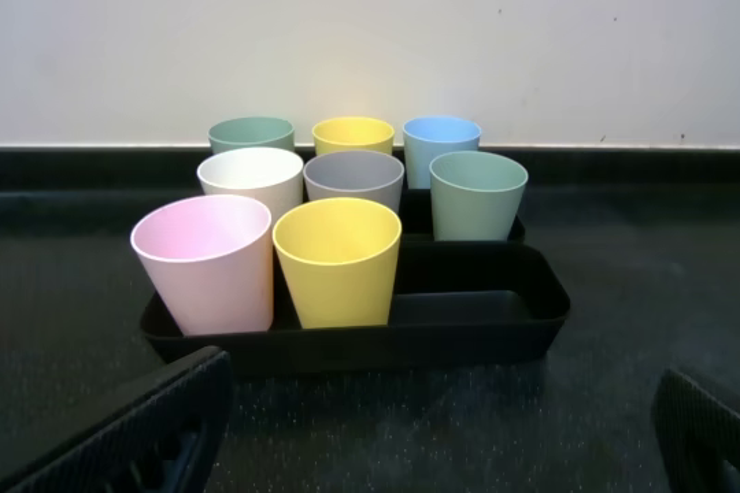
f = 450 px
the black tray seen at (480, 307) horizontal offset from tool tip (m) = right 0.031
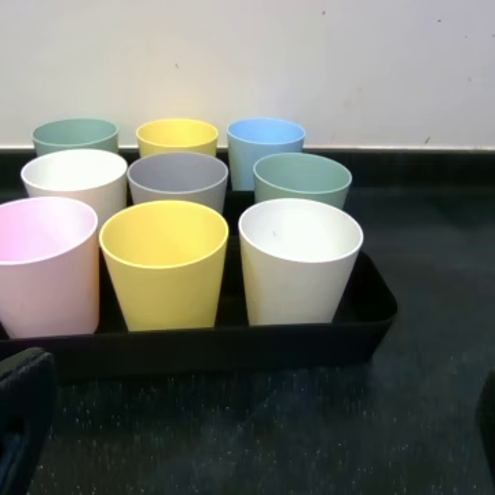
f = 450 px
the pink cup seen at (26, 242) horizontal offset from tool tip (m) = left 0.152
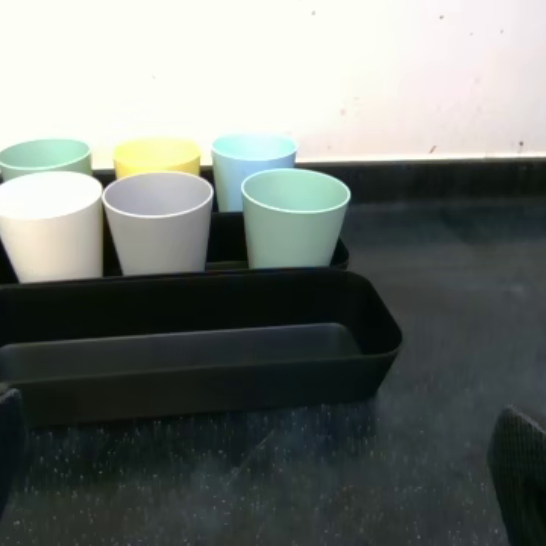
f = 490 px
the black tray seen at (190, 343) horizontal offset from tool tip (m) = left 0.041
